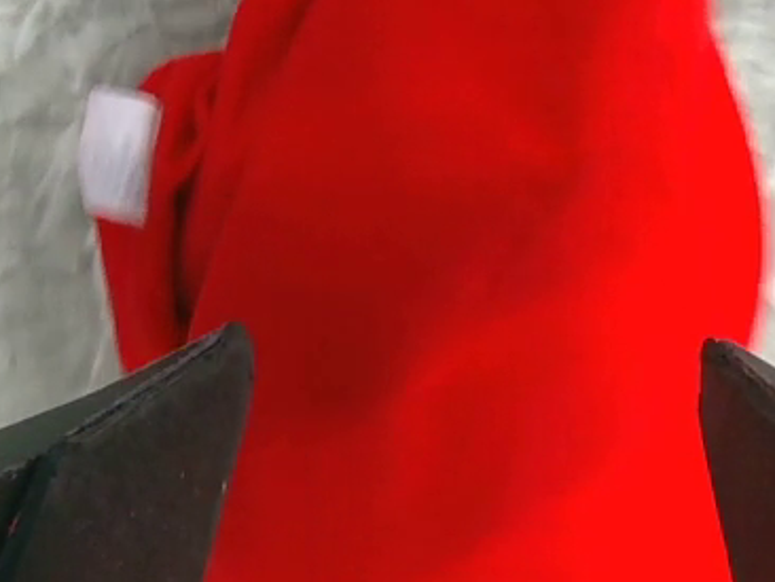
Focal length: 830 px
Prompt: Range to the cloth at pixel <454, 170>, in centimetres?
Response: around 17.6 centimetres

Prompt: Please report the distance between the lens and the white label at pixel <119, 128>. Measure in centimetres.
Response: around 18.1 centimetres

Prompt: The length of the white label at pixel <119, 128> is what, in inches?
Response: around 1.1 inches

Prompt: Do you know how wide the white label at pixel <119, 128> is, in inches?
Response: around 0.7 inches

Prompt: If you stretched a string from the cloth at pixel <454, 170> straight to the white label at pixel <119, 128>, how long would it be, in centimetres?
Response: around 7.5 centimetres

